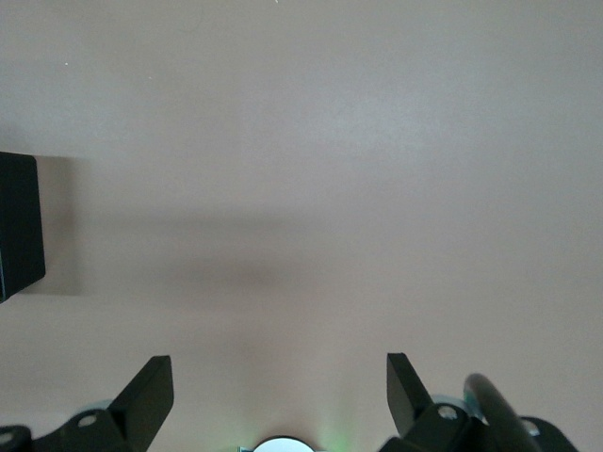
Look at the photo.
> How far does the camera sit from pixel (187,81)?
23.7 inches
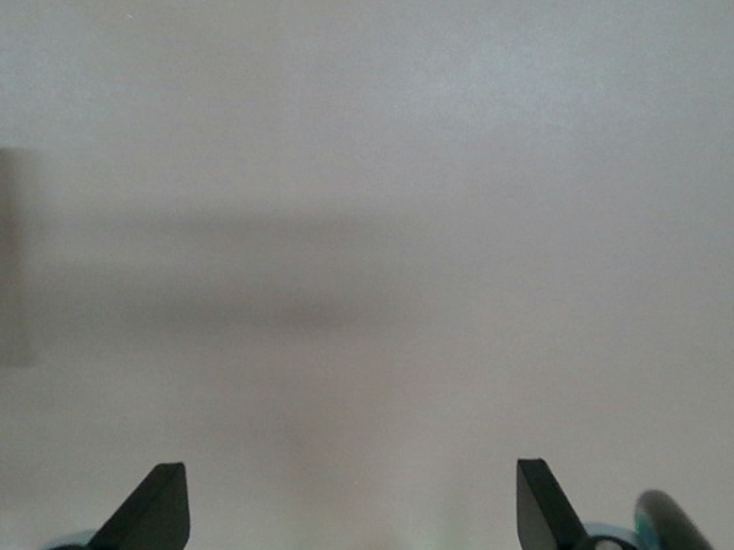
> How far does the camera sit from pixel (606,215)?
23.1 inches
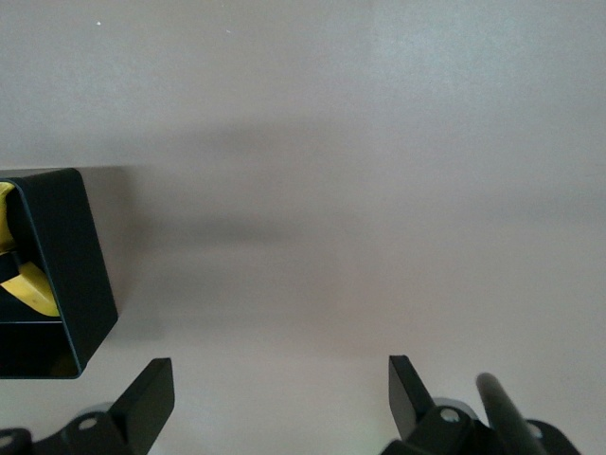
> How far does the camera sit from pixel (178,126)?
16.6 inches
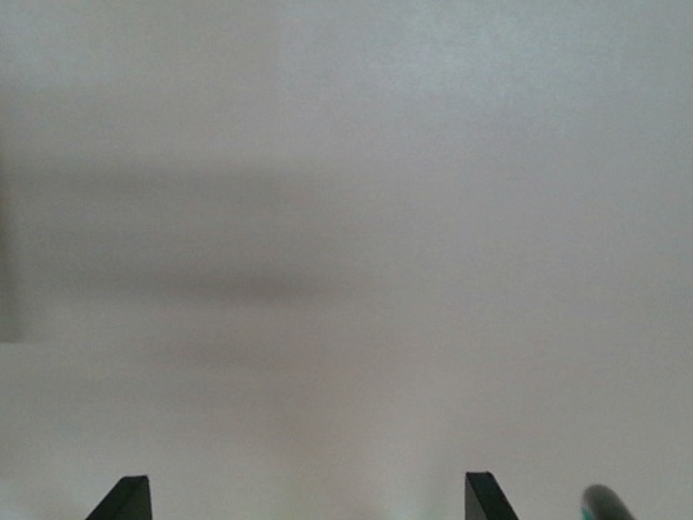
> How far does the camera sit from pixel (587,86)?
20.8 inches
